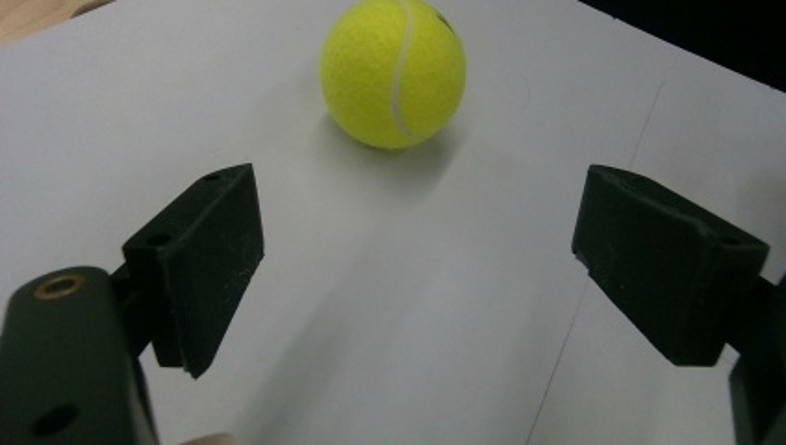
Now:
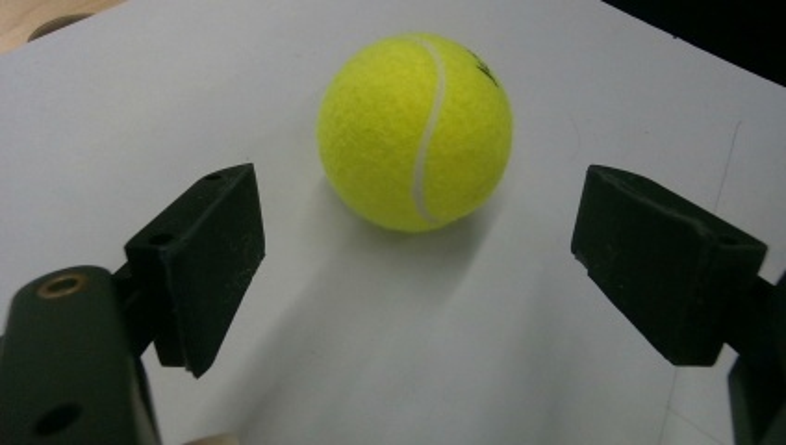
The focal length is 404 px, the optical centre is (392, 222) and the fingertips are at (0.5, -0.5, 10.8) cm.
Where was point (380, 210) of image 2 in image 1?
[368, 123]
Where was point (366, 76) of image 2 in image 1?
[356, 22]
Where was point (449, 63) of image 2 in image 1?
[415, 12]
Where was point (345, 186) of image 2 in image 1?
[342, 106]
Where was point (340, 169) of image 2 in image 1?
[338, 93]
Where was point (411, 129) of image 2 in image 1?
[389, 56]
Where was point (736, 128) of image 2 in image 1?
[660, 89]
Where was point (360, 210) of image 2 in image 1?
[353, 128]
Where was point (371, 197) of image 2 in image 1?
[361, 112]
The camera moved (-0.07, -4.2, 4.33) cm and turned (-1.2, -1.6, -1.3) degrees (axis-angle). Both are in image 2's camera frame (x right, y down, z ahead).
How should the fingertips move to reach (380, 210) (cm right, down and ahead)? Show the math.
Match in image 1: (368, 123)
Lens distortion: small
Without the rotation = (368, 123) rotated by (1.2, 1.6, 1.3) degrees = (382, 114)
Parallax in y = 114 - 210 = -96 px
Pixels from centre = 114 - 222 = -108 px
Depth = (focal length * move down - pixels from centre * move ahead) / parallax = (404 * (-4.2) - (-108) * 4.33) / (-96) = (-1696.8 - (-467.64)) / (-96) = -1229.16 / (-96) = 12.8 cm
Right of the camera = (x - centre x) * depth / focal length = (380 - 392) * 12.8 / 404 = -0.4 cm
Down from the camera = (y - centre y) * depth / focal length = (210 - 222) * 12.8 / 404 = -0.4 cm
From the fingertips = (right, down, depth) - fingertips = (-0.4, -0.4, 12.8) - (0.5, -0.5, 10.8) = (-0.9, 0.1, 2.0) cm
Between the fingers? no
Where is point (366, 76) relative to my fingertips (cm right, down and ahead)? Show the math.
Match in image 1: (356, 22)
Lens distortion: small
Without the rotation = (356, 22) rotated by (1.2, 1.6, 1.3) degrees = (372, 11)
Parallax in y = 11 - 76 = -65 px
Pixels from centre = 11 - 222 = -211 px
Depth = (focal length * move down - pixels from centre * move ahead) / parallax = (404 * (-4.2) - (-211) * 4.33) / (-65) = (-1696.8 - (-913.63)) / (-65) = -783.17 / (-65) = 12.0 cm
Right of the camera = (x - centre x) * depth / focal length = (366 - 392) * 12.0 / 404 = -0.8 cm
Down from the camera = (y - centre y) * depth / focal length = (76 - 222) * 12.0 / 404 = -4.3 cm
From the fingertips = (right, down, depth) - fingertips = (-0.8, -4.3, 12.0) - (0.5, -0.5, 10.8) = (-1.3, -3.8, 1.2) cm
Between the fingers? no
